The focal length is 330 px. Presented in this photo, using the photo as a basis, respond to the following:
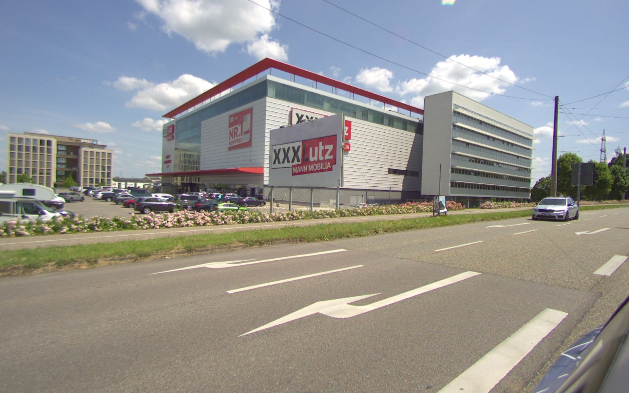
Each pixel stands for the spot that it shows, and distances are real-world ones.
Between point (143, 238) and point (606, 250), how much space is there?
12.4 metres

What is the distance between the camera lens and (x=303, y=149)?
22.1m

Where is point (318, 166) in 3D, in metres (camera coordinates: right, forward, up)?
(0.50, 20.63, 1.63)

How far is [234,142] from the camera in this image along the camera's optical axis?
7518 centimetres

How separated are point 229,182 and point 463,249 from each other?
72169 mm

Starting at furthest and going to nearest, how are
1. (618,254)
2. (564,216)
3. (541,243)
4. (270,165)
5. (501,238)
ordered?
(270,165) → (564,216) → (501,238) → (541,243) → (618,254)

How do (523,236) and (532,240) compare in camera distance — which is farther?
(523,236)

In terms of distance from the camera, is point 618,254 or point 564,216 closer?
point 618,254

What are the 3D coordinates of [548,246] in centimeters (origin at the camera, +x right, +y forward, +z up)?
(671, 915, -146)

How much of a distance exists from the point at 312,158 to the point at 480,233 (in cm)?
1151

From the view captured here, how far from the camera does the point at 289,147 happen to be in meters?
23.0

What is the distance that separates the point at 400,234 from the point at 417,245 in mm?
2440

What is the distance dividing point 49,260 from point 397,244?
835 cm

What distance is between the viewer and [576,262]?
7122 mm

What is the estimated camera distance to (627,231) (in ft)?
44.2

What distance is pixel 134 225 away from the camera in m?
11.9

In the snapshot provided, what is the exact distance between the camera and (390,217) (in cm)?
1765

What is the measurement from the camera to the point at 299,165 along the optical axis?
22.2 metres

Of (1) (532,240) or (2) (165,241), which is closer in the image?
(2) (165,241)

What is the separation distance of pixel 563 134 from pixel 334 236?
1390 inches

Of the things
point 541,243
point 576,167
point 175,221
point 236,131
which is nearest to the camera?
point 541,243

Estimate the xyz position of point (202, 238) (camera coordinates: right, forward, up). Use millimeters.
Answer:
(-2938, 8913, -1198)

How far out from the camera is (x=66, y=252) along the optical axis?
678 centimetres
